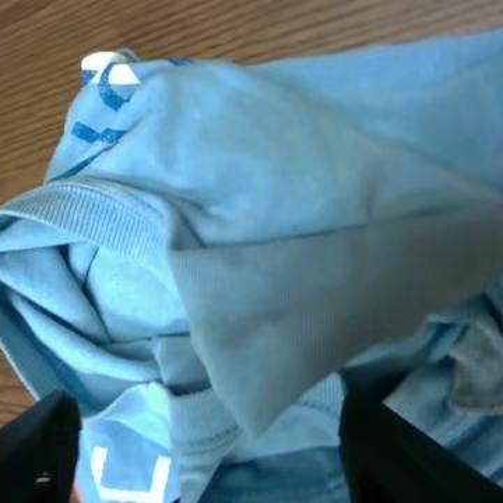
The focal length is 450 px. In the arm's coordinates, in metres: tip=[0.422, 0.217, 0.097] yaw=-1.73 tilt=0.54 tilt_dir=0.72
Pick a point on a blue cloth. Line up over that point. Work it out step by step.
Blue cloth: pixel (326, 224)
Going straight down, the gripper lands at: (257, 367)
Error right in the picture ≈ 0.012 m
Error up in the picture ≈ 0.038 m
Picture right, in the arm's axes = (cos(yaw), sin(yaw)) = (cos(-1.73), sin(-1.73)) = (-0.159, -0.987)
Picture up, in the arm's axes = (-sin(yaw), cos(yaw)) = (0.987, -0.159)
Move = error right × picture right + error up × picture up = 0.012 × (-0.159, -0.987) + 0.038 × (0.987, -0.159) = (0.036, -0.018) m
New position = tip + move = (0.422, 0.217) + (0.036, -0.018) = (0.458, 0.199) m
Distance to move = √(0.036² + (-0.018)²) = 0.040 m
Lined up before moving (within 0.02 m)? 0.040 ≥ 0.02, so no
